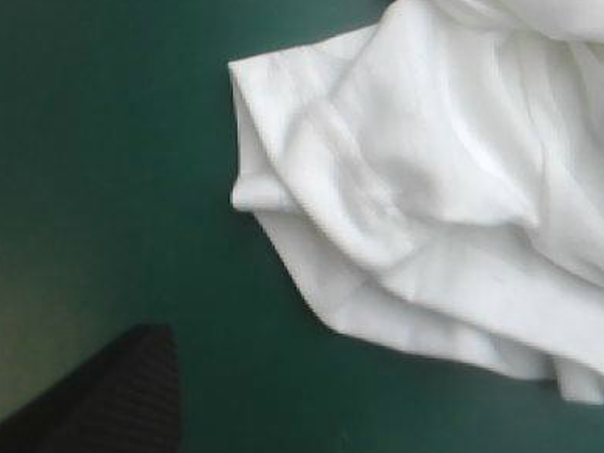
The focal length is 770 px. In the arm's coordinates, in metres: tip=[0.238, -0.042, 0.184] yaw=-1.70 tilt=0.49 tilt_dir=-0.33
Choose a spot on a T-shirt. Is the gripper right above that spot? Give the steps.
T-shirt: at (433, 230)
Spot straight below the gripper: (362, 322)
Gap right in the image ≈ 0.023 m
Gap up in the image ≈ 0.028 m
Image right, in the arm's axes = (cos(yaw), sin(yaw)) = (cos(-1.70), sin(-1.70)) = (-0.129, -0.992)
Image up, in the arm's axes = (-sin(yaw), cos(yaw)) = (0.992, -0.129)
Move = gap right × image right + gap up × image up = 0.023 × (-0.129, -0.992) + 0.028 × (0.992, -0.129) = (0.025, -0.026) m
New position = tip + move = (0.238, -0.042) + (0.025, -0.026) = (0.263, -0.068) m
Length of the move = √(0.025² + (-0.026)²) = 0.036 m
Lined up (within 0.02 m)? 0.036 ≥ 0.02, so no
